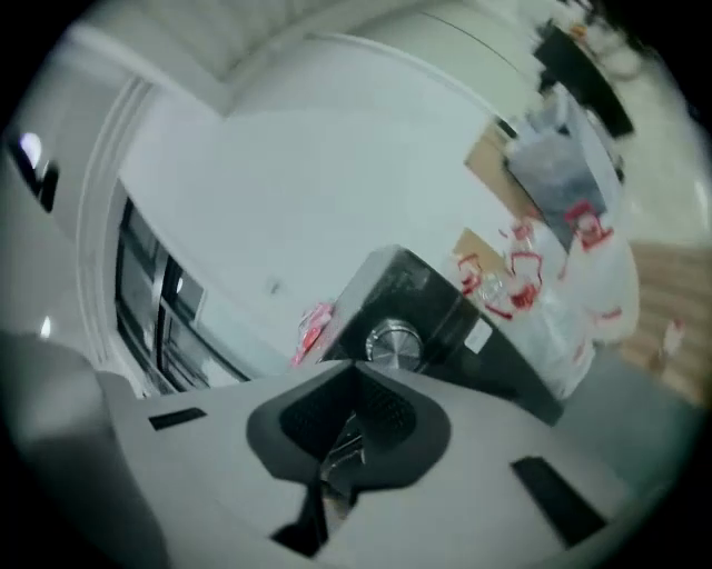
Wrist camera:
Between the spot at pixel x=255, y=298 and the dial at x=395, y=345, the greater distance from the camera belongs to the spot at pixel x=255, y=298.
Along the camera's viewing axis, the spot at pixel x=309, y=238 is 0.920 meters out.
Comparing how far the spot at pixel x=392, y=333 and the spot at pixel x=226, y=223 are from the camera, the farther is the spot at pixel x=226, y=223.
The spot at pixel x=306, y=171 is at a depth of 0.845 meters.
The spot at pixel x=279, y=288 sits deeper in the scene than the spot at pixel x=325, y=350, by 0.816 meters.
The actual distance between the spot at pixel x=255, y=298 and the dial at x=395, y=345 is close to 1.120 meters.
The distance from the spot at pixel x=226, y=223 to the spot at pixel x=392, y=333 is 1.273 meters.
